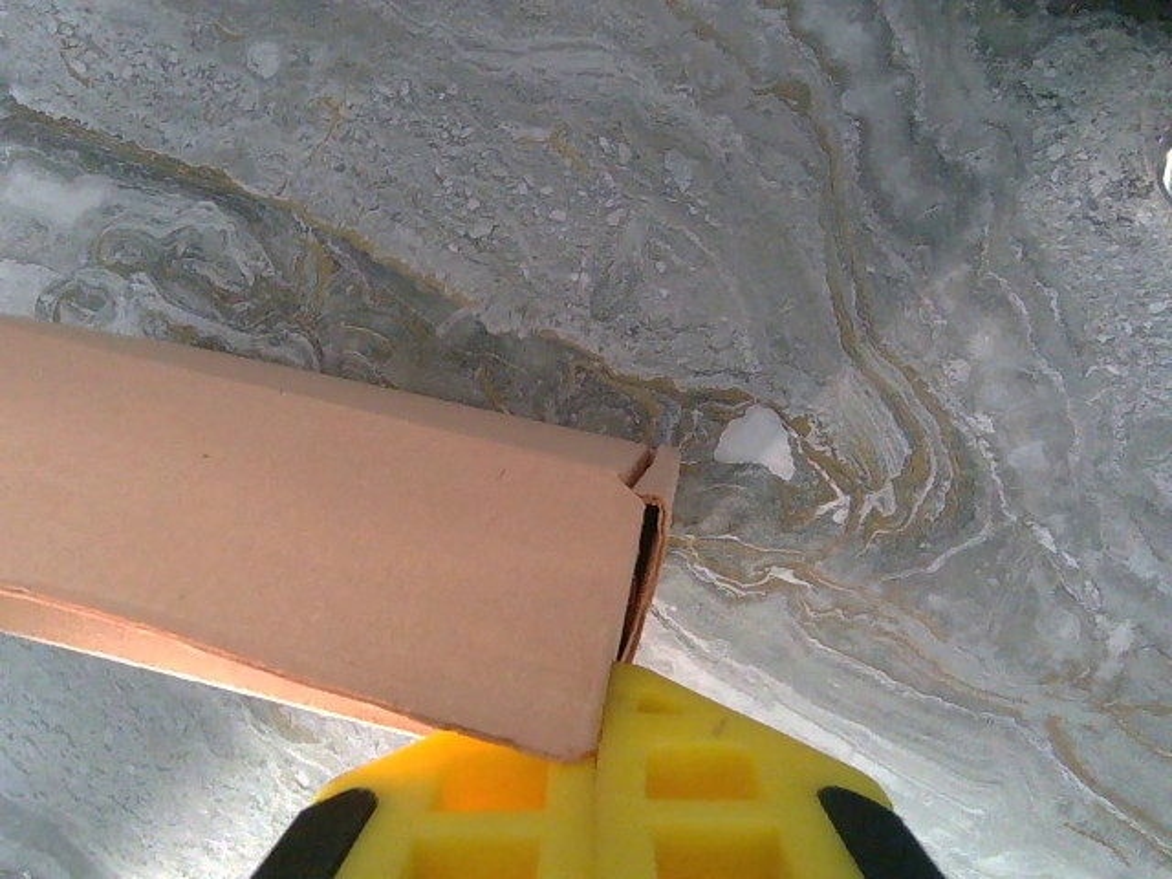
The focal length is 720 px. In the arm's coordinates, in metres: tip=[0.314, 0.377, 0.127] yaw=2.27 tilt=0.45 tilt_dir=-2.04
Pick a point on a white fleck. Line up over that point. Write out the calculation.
White fleck: at (755, 438)
Going straight down, the gripper lands at: (665, 553)
Offset right in the image ≈ 0.026 m
Offset up in the image ≈ 0.032 m
Image right, in the arm's axes = (cos(yaw), sin(yaw)) = (cos(2.27), sin(2.27)) = (-0.644, 0.765)
Image up, in the arm's axes = (-sin(yaw), cos(yaw)) = (-0.765, -0.644)
Move = offset right × image right + offset up × image up = 0.026 × (-0.644, 0.765) + 0.032 × (-0.765, -0.644) = (-0.041, -0.001) m
Target = tip + move = (0.314, 0.377) + (-0.041, -0.001) = (0.273, 0.376) m
Length of the move = √((-0.041)² + (-0.001)²) = 0.041 m
Already lined up (within 0.02 m)? 0.041 ≥ 0.02, so no
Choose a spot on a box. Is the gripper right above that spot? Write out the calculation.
Box: at (249, 526)
Going straight down, the gripper lands at: (665, 553)
Offset right in the image ≈ -0.043 m
Offset up in the image ≈ 0.025 m
Image right, in the arm's axes = (cos(yaw), sin(yaw)) = (cos(2.27), sin(2.27)) = (-0.644, 0.765)
Image up, in the arm's axes = (-sin(yaw), cos(yaw)) = (-0.765, -0.644)
Move = offset right × image right + offset up × image up = -0.043 × (-0.644, 0.765) + 0.025 × (-0.765, -0.644) = (0.009, -0.049) m
Target = tip + move = (0.314, 0.377) + (0.009, -0.049) = (0.323, 0.328) m
Length of the move = √(0.009² + (-0.049)²) = 0.050 m
Lined up (within 0.02 m)? 0.050 ≥ 0.02, so no
